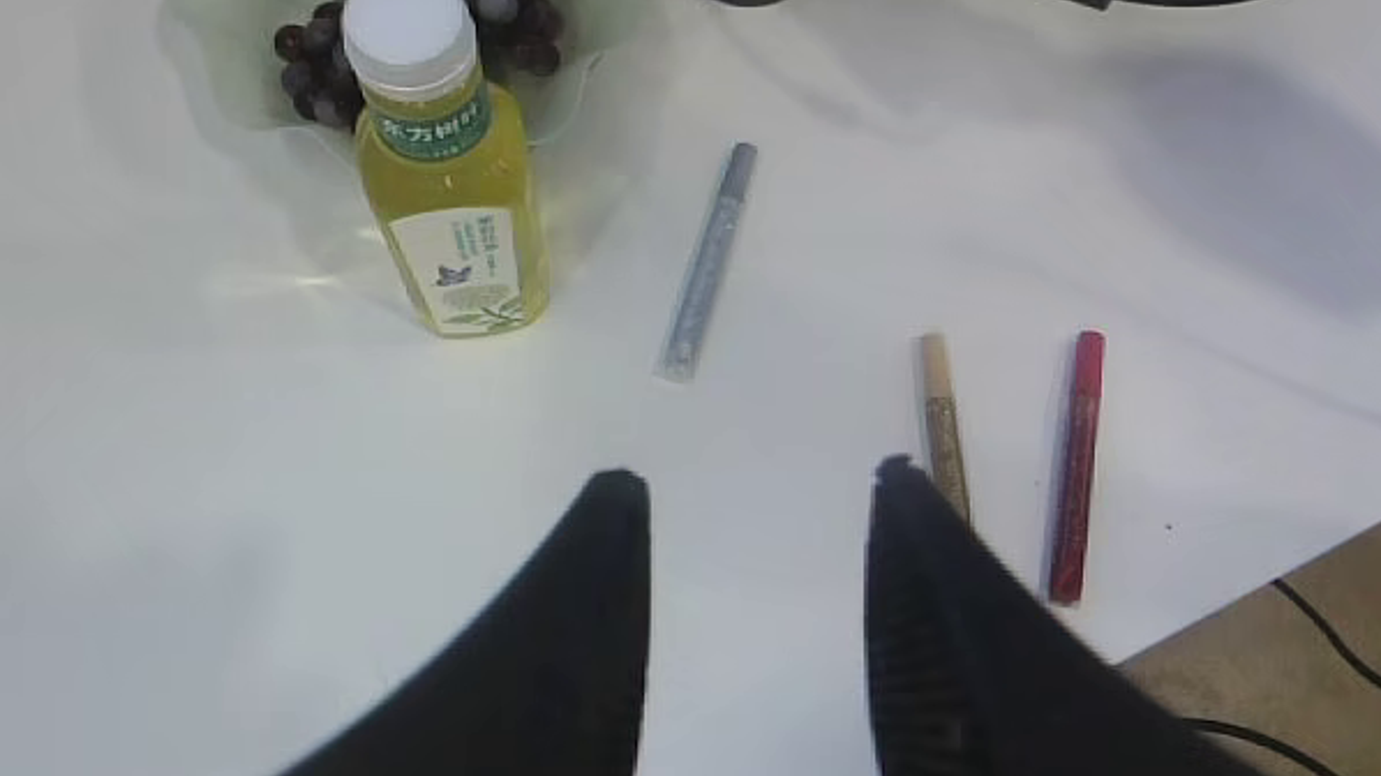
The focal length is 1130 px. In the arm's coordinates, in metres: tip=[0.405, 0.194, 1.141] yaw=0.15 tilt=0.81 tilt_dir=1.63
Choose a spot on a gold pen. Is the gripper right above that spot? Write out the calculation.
Gold pen: pixel (945, 428)
Going straight down, the gripper lands at: (659, 725)
Error right in the picture ≈ 0.125 m
Error up in the picture ≈ 0.126 m
Picture right, in the arm's axes = (cos(yaw), sin(yaw)) = (cos(0.15), sin(0.15)) = (0.989, 0.149)
Picture up, in the arm's axes = (-sin(yaw), cos(yaw)) = (-0.149, 0.989)
Move = error right × picture right + error up × picture up = 0.125 × (0.989, 0.149) + 0.126 × (-0.149, 0.989) = (0.105, 0.143) m
New position = tip + move = (0.405, 0.194) + (0.105, 0.143) = (0.510, 0.337) m
Distance to move = √(0.105² + 0.143²) = 0.177 m
Lined up (within 0.02 m)? 0.177 ≥ 0.02, so no
